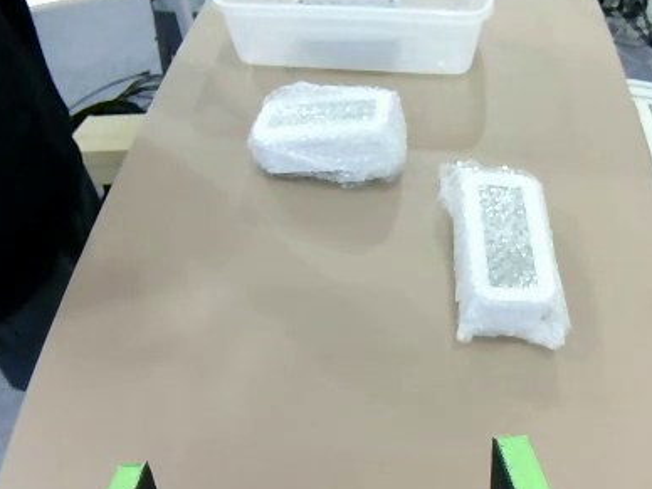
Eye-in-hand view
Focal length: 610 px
When the surface at (577, 115) and the surface at (338, 251) are compared by camera distance, the farther is the surface at (577, 115).
Of the surface at (120, 227) and the surface at (510, 52), the one with the larger depth is the surface at (510, 52).
The surface at (478, 14) has a depth from the camera of 62.7 centimetres.
From the look of it, the surface at (378, 192) is 61.3 centimetres from the camera.
Along the camera's viewing axis, the surface at (94, 352) is 51.9 centimetres out.
The estimated distance from the surface at (577, 115) to the surface at (378, 192) is 27.1 centimetres.
